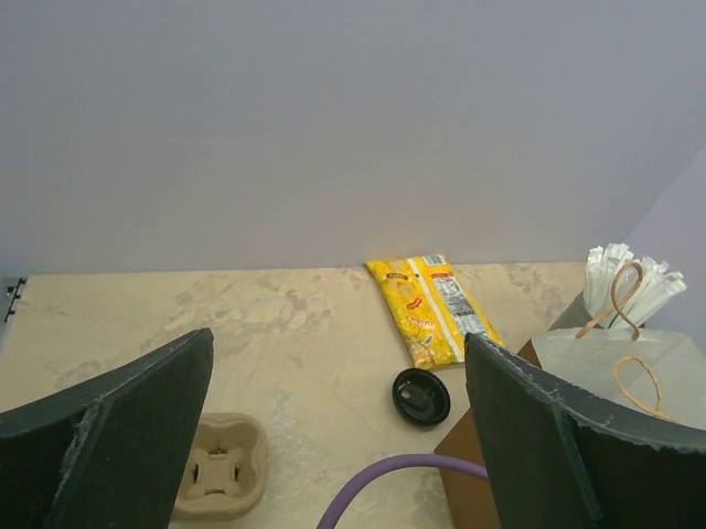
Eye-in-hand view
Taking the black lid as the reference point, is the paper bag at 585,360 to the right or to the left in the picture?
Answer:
right
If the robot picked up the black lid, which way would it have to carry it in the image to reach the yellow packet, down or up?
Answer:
up
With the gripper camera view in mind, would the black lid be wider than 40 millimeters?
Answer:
yes
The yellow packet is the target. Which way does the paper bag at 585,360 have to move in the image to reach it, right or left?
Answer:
left
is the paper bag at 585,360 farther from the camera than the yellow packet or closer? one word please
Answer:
closer
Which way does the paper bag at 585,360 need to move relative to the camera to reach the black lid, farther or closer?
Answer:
farther
